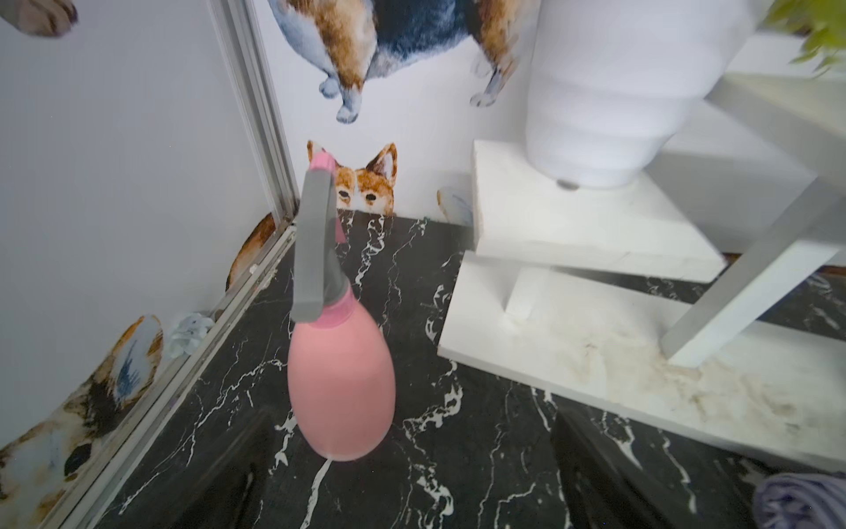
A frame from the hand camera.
**Tell me the horizontal and vertical moves to align the end effector with the white pot at column 608, row 91. In centimetres, please.**
right 11.7 centimetres and up 9.1 centimetres

**How far in front of the end effector tip, along its axis, is the white pot at column 608, row 91? In centimetres, please.**
roughly 13.8 centimetres

**I need the distance between the fingertips and the pink spray bottle at column 340, row 380. In centimetres, please.**
roughly 9.3 centimetres

